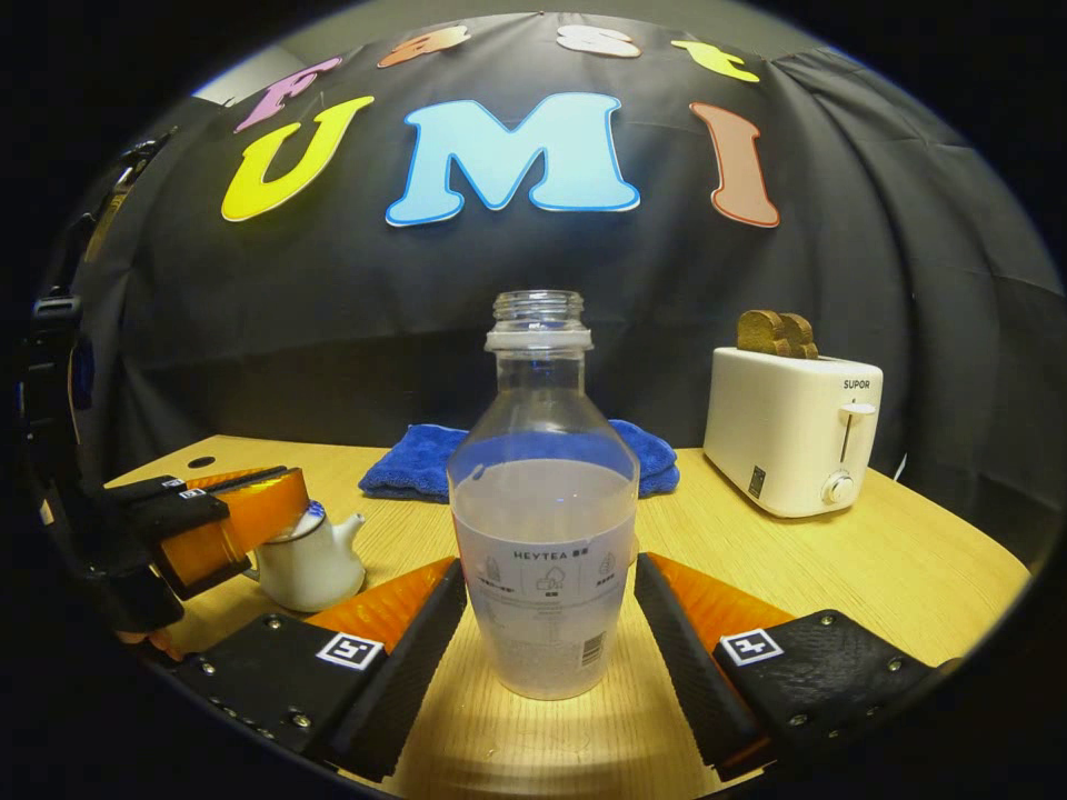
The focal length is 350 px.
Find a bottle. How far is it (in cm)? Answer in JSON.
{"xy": [542, 465], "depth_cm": 9.3}
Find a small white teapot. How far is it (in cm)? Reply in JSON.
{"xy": [310, 570], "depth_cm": 15.5}
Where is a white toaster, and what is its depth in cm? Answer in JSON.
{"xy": [790, 431], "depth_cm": 24.8}
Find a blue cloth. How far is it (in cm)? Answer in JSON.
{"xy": [405, 476], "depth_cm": 34.2}
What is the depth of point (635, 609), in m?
0.191
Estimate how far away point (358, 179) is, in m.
0.363
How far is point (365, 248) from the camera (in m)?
0.397
